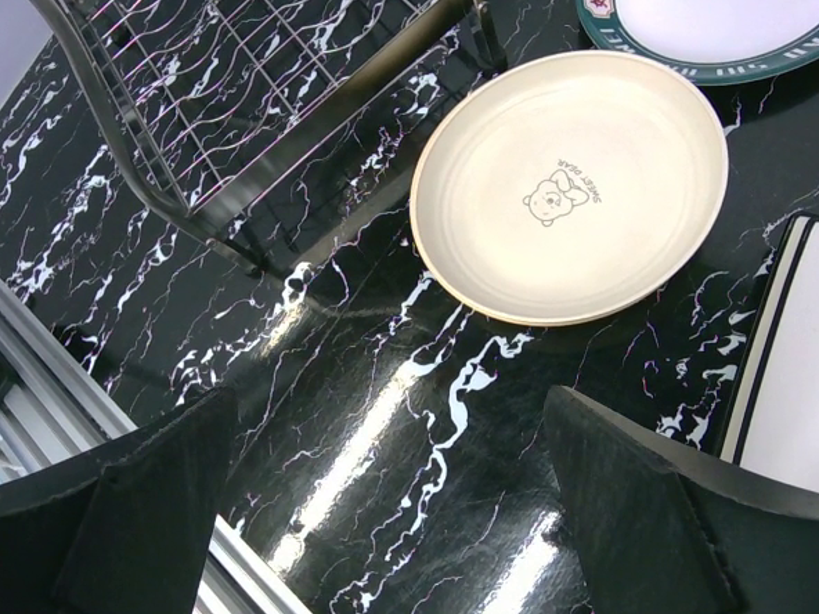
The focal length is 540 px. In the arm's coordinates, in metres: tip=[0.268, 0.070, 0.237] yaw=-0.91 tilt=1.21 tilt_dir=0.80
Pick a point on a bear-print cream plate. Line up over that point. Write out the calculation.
Bear-print cream plate: pixel (570, 184)
Going straight down, the gripper lands at: (508, 459)
Gap right in the picture ≈ 0.057 m
Gap up in the picture ≈ 0.181 m
Picture right, in the arm's axes = (cos(yaw), sin(yaw)) = (cos(-0.91), sin(-0.91)) = (0.614, -0.790)
Picture up, in the arm's axes = (-sin(yaw), cos(yaw)) = (0.790, 0.614)
Move = gap right × picture right + gap up × picture up = 0.057 × (0.614, -0.790) + 0.181 × (0.790, 0.614) = (0.178, 0.066) m
Goal = tip + move = (0.268, 0.070) + (0.178, 0.066) = (0.446, 0.136) m
Length of the move = √(0.178² + 0.066²) = 0.190 m
Lined up before the move (within 0.02 m)? 0.190 ≥ 0.02, so no
